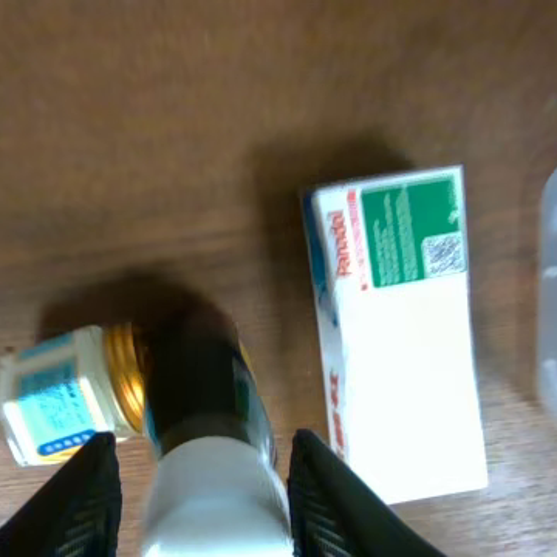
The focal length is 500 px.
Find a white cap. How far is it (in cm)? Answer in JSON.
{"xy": [215, 509], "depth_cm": 8.7}
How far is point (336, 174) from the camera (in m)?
0.194
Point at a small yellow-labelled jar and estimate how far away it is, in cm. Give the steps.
Pixel: (71, 393)
Edge pixels: (0, 420), (141, 369)
Apparent size = √((141 - 0)² + (420 - 369)²) = 150 px
Physical size ≈ 4.8 cm
Depth = focal length · physical size / apparent size = 500 · 4.8 / 150 = 16.0 cm
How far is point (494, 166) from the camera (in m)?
0.197
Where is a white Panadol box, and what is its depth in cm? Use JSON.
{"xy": [387, 245], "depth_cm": 16.9}
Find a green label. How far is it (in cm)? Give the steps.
Pixel: (412, 211)
Edge pixels: (405, 185), (422, 279)
Apparent size = √((422 - 405)² + (279 - 185)²) = 96 px
Physical size ≈ 3.3 cm
Depth = focal length · physical size / apparent size = 500 · 3.3 / 96 = 17.2 cm
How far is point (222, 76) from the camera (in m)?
0.186
